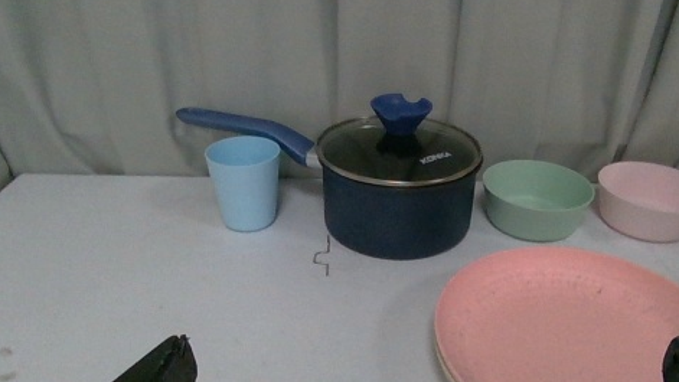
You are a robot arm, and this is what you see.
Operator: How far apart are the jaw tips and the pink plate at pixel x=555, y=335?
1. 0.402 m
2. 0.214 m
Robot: 1.
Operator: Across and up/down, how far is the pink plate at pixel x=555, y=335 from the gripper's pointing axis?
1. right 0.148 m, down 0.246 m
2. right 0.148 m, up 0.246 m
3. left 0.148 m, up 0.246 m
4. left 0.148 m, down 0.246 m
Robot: 1.
